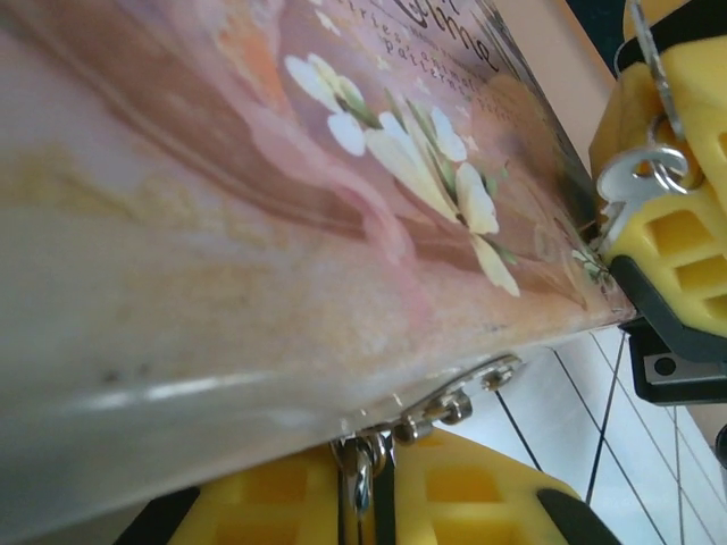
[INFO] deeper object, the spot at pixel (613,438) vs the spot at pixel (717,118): the spot at pixel (613,438)
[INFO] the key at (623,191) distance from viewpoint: 9 centimetres
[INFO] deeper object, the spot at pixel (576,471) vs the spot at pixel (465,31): the spot at pixel (576,471)
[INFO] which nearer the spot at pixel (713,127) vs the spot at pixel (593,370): the spot at pixel (713,127)
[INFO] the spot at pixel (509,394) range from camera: 23 centimetres
